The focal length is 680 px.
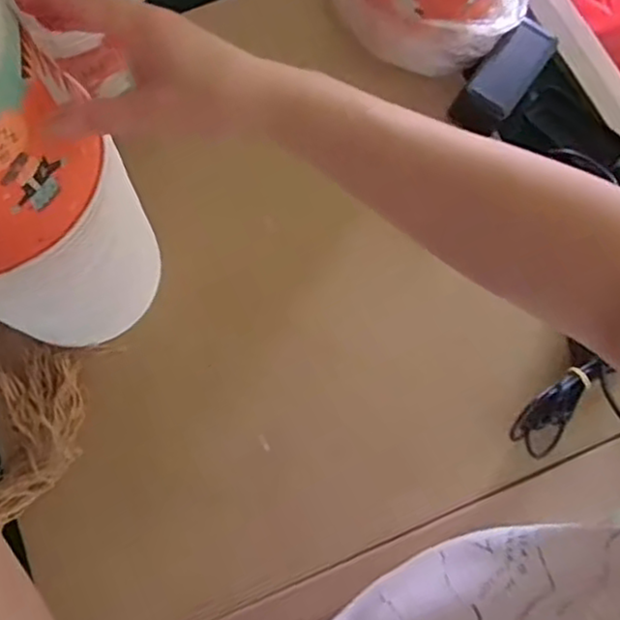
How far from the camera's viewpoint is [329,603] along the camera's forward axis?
653mm

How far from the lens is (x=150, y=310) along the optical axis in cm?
67.2

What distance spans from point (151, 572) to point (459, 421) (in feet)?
1.014

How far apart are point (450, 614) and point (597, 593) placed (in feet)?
0.251

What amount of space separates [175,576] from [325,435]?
0.182m

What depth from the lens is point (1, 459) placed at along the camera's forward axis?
25.56 inches

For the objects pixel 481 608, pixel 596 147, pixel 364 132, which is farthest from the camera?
pixel 596 147

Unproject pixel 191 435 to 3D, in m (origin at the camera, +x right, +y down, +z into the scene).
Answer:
(-0.115, 0.115, 0.663)

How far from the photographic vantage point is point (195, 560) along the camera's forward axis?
2.102 feet

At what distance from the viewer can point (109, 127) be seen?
323mm

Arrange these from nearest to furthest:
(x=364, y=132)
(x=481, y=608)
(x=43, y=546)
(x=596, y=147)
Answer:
1. (x=364, y=132)
2. (x=481, y=608)
3. (x=43, y=546)
4. (x=596, y=147)

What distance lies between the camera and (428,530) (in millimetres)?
673

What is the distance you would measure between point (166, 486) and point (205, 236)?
236 mm

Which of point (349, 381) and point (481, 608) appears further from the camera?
point (349, 381)

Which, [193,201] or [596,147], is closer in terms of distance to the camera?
[193,201]

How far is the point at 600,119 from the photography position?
755 millimetres

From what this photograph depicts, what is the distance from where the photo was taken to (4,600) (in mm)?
330

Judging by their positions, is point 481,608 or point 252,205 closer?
point 481,608

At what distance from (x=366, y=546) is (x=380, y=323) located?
0.659 feet

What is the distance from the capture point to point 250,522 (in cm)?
65.6

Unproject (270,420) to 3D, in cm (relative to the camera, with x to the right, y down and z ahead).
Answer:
(-4.2, 10.0, 67.2)

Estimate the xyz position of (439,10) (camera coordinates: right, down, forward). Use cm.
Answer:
(13.0, -30.6, 67.6)

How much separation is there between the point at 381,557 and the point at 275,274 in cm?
27.2
